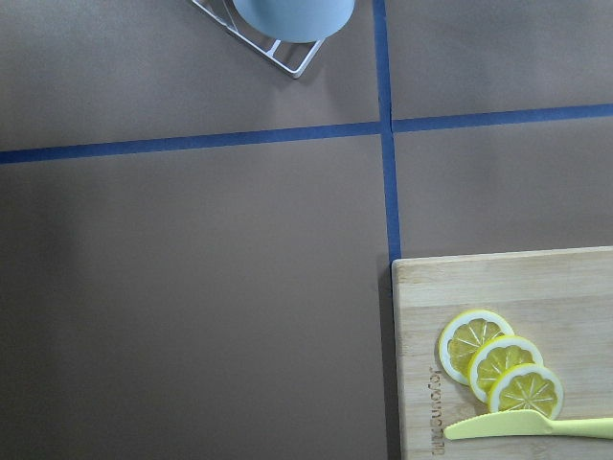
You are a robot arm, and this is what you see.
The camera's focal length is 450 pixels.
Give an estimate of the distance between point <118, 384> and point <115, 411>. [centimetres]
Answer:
approximately 2.2 centimeters
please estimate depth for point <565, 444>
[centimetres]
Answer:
approximately 34.4 centimeters
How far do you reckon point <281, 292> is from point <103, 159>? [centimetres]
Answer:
approximately 17.6 centimeters
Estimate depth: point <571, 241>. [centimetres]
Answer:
approximately 35.1 centimeters
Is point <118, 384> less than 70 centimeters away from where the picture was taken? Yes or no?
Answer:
yes
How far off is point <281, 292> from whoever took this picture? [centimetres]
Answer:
approximately 35.6 centimeters
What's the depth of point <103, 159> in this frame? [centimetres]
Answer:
approximately 35.4 centimeters
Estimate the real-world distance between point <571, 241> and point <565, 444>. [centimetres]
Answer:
approximately 15.8 centimeters
